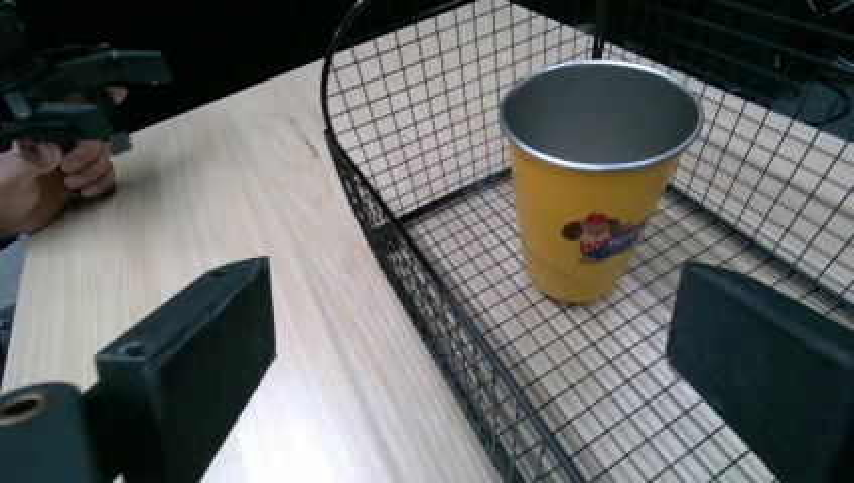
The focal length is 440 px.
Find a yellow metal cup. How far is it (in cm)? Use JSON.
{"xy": [601, 115], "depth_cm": 23.9}
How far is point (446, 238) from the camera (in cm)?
31.3
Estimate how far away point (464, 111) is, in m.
0.429
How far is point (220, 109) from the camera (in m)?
0.509
